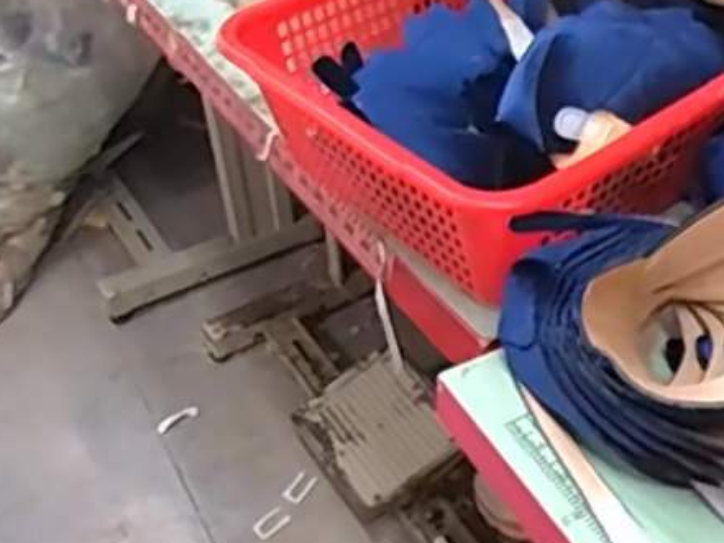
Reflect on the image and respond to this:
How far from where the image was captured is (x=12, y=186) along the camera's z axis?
172.7cm

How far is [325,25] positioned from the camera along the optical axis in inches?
32.11

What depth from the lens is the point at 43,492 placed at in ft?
4.871

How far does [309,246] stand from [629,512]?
130.9 centimetres

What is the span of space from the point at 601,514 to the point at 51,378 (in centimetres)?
136.3

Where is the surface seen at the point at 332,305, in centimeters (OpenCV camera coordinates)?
(-4.7, 5.7, 169.6)

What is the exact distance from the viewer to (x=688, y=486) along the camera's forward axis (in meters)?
0.542

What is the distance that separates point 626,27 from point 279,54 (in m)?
0.262

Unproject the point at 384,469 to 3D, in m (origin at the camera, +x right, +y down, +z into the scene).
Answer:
(0.032, 0.270, 1.402)

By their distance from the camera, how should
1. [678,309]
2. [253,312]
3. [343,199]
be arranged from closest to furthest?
[678,309]
[343,199]
[253,312]

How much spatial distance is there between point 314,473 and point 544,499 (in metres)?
0.944

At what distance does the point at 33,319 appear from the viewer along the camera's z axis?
1.794 metres

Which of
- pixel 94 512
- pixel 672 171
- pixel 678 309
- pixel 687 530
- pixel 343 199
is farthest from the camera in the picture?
pixel 94 512

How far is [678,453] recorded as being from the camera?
1.712 ft

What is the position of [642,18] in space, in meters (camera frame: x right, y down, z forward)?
(0.186, -0.166, 0.692)

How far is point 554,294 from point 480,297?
0.104 m

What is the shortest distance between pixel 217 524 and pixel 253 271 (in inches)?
19.75

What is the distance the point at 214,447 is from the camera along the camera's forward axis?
1.533 metres

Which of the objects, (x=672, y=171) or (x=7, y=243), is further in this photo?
(x=7, y=243)

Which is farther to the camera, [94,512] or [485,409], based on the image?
[94,512]

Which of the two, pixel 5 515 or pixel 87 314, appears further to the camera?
pixel 87 314

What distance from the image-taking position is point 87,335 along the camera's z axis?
70.32 inches

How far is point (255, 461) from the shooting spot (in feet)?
4.926
